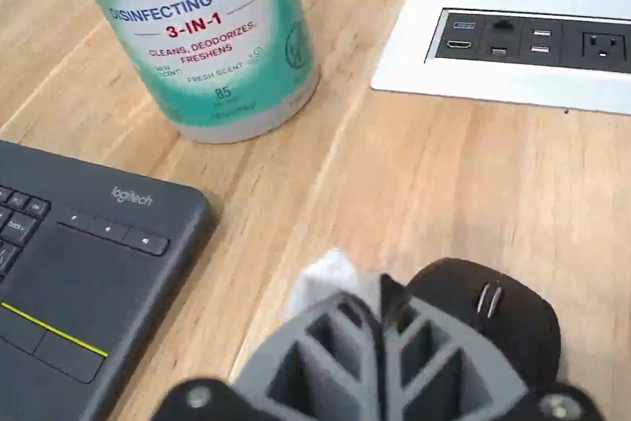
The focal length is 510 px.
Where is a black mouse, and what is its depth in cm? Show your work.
Pixel: (484, 298)
Opposite edges: (434, 262), (559, 361)
Size in the image = √((559 - 434)² + (361 - 262)²) = 159 px
True size ≈ 6.1 cm
Distance = focal length × true size / size in the image = 510 × 6.1 / 159 = 19.6 cm
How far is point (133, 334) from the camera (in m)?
0.219
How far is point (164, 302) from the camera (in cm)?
23.5
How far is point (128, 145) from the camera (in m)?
0.325
